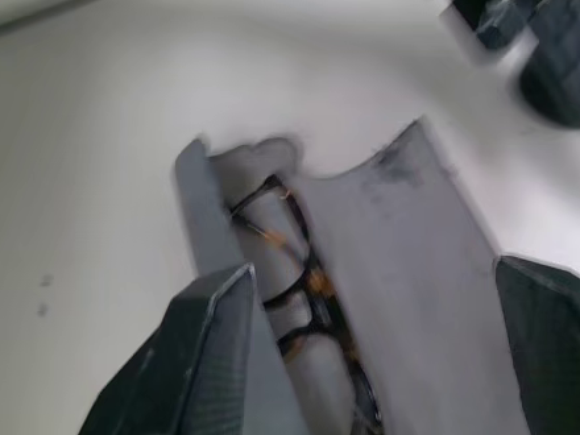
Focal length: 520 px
Verify: the surface at (369, 244) has smaller depth from the camera than the surface at (98, 423). (Y/N)
Answer: N
I want to know how far the surface at (384, 381) is from the camera. Answer in a sentence.
Answer: As far as I can tell, the surface at (384, 381) is 20.1 cm from the camera.
Camera-to-surface at (355, 190) range? Answer in a sentence.
Answer: The surface at (355, 190) appears at a camera distance of 25.7 cm.
Measure the surface at (315, 216) to the surface at (369, 244), straight line. Answer in a sentence.
Answer: The real-world distance between the surface at (315, 216) and the surface at (369, 244) is approximately 2.8 cm.
What is the distance between the surface at (98, 423) and the surface at (355, 190), measured point to point? Answer in a sentence.
Answer: The Euclidean distance from the surface at (98, 423) to the surface at (355, 190) measures 20.6 cm.
Judging from the image, how far is the surface at (291, 335) from the surface at (413, 274)? Answer in a sentence.
Answer: The vector from the surface at (291, 335) to the surface at (413, 274) has a length of 6.5 cm.
